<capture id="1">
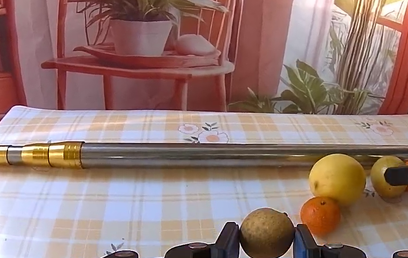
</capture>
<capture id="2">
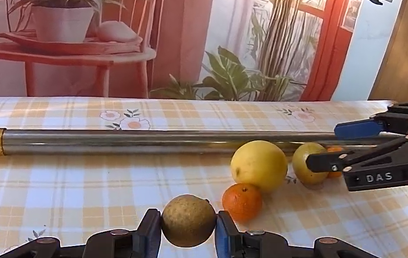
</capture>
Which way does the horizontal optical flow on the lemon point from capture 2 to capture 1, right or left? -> right
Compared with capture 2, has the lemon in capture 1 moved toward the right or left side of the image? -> right
